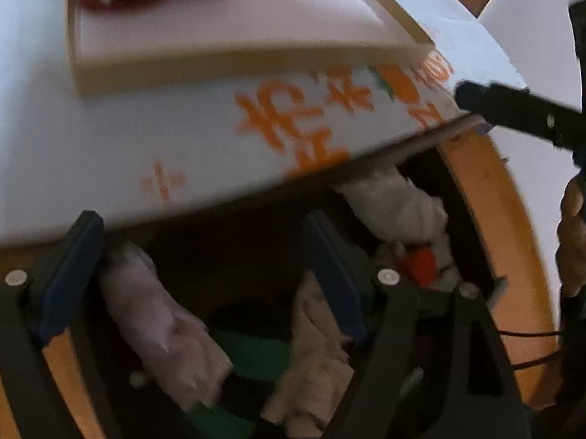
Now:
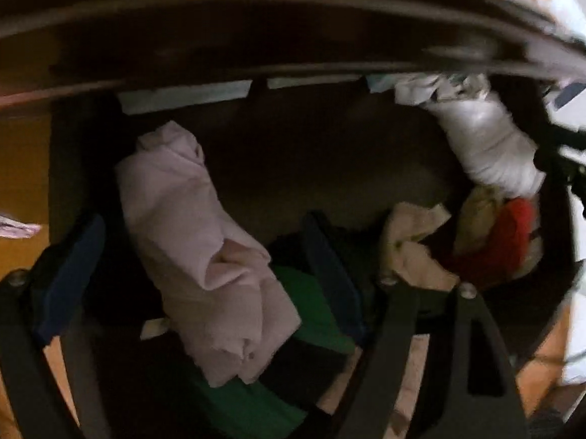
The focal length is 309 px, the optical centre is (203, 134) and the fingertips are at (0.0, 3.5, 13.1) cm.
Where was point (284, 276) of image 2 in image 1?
[221, 336]
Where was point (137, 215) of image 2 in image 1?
[116, 309]
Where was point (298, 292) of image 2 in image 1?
[233, 345]
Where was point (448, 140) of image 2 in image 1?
[353, 211]
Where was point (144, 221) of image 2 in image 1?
[126, 316]
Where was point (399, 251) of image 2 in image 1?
[306, 310]
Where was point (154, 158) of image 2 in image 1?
[121, 271]
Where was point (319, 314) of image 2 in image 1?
[250, 357]
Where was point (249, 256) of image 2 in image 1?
[193, 329]
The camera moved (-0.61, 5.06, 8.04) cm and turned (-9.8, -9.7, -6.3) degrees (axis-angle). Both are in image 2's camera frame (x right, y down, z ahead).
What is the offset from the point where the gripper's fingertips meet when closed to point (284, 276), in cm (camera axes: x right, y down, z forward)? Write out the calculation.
Match in image 1: (221, 336)
Lens distortion: too large to triangulate
Depth ≈ 16.5 cm
Right of the camera ≈ 4.8 cm
Down from the camera ≈ 8.4 cm
Offset = (right, down, depth) − fingertips = (4.8, 8.4, 16.5) − (0.0, 3.5, 13.1) = (4.8, 4.9, 3.4) cm
If I closed now, would that point be between the fingertips? no
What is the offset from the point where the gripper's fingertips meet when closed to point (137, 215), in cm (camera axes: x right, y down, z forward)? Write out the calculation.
Match in image 1: (116, 309)
Lens distortion: too large to triangulate
Depth ≈ 14.1 cm
Right of the camera = (x − centre x) × depth ÷ focal length = (137 − 203) × 14.1 ÷ 309 = -3.0 cm
Down from the camera = (y − centre y) × depth ÷ focal length = (215 − 134) × 14.1 ÷ 309 = 3.7 cm
Offset = (right, down, depth) − fingertips = (-3.0, 3.7, 14.1) − (0.0, 3.5, 13.1) = (-3.0, 0.2, 1.0) cm
If I closed now, would that point be between the fingertips? maybe
